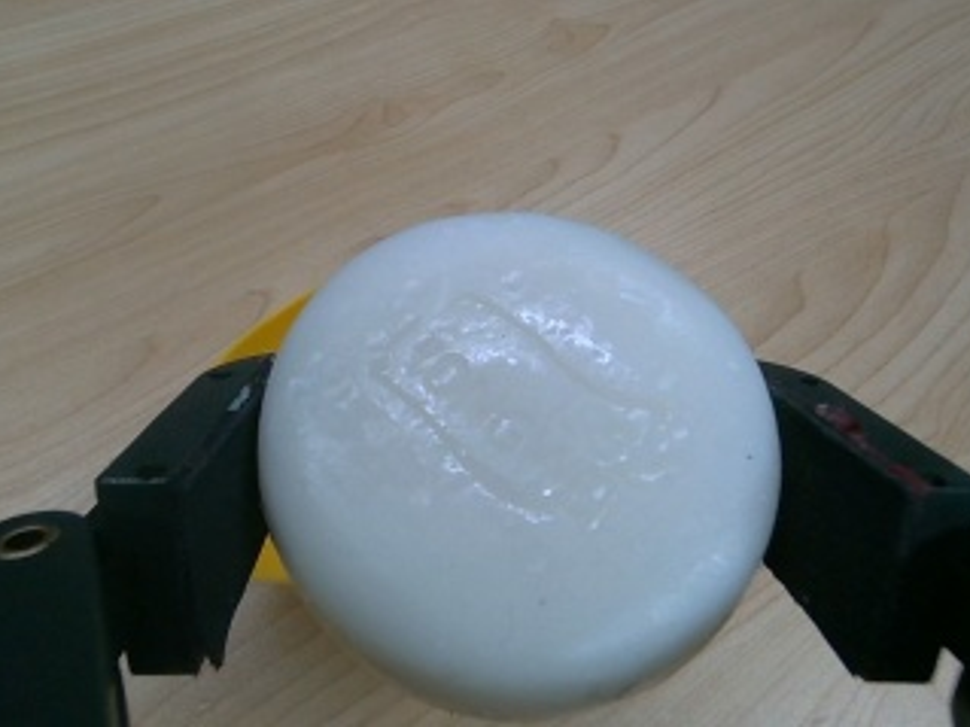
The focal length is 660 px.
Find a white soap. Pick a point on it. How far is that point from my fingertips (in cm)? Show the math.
Where the fingertips would meet: at (497, 400), depth ~ 11.2 cm
White soap: at (521, 433), depth ~ 7.4 cm
Forward = object depth - fingertip depth = 7.4 - 11.2 = -3.8 cm
Right of the fingertips ~ -0.1 cm
Down from the fingertips ~ 0.1 cm
Straight-line distance = sqrt(forward**2 + right**2 + down**2) = sqrt((-3.8)**2 + (-0.1)**2 + 0.1**2) = 3.8 cm
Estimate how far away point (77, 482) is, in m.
0.20
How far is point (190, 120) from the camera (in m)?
0.28
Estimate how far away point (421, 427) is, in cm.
7.5
